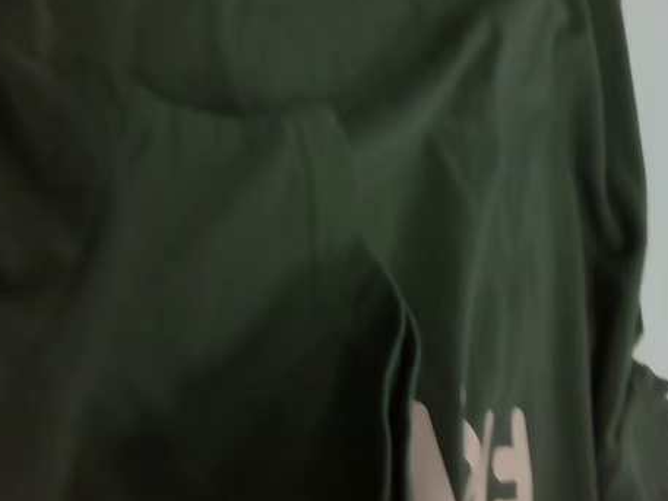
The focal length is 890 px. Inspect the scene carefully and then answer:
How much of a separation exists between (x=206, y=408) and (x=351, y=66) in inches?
4.99

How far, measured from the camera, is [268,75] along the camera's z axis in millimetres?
243

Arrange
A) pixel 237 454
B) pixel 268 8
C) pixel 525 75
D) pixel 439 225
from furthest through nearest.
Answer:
pixel 525 75 → pixel 439 225 → pixel 268 8 → pixel 237 454

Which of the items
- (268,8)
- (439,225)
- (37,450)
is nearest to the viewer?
(37,450)

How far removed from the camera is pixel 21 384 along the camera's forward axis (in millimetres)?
162

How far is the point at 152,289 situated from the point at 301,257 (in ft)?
0.178

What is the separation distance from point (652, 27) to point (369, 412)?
45.5 cm

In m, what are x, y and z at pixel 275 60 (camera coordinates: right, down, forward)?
(-0.016, -0.053, 0.247)

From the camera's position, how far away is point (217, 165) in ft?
0.704

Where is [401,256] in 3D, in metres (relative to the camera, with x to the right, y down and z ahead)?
(0.022, 0.002, 0.286)

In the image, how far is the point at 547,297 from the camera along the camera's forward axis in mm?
380

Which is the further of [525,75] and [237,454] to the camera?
[525,75]

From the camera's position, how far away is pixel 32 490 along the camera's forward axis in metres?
0.160

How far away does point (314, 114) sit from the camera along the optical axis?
0.835 ft

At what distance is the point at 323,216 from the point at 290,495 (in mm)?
77

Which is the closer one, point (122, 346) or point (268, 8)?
point (122, 346)

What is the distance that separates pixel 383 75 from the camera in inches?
11.45

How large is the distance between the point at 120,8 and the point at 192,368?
0.272 ft

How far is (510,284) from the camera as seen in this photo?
0.352 meters

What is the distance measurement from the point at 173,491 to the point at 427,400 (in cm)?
11.0

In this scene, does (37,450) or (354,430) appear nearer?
(37,450)

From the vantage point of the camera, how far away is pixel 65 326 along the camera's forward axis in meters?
0.170

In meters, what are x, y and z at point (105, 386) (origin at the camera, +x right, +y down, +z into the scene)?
(-0.045, 0.027, 0.176)
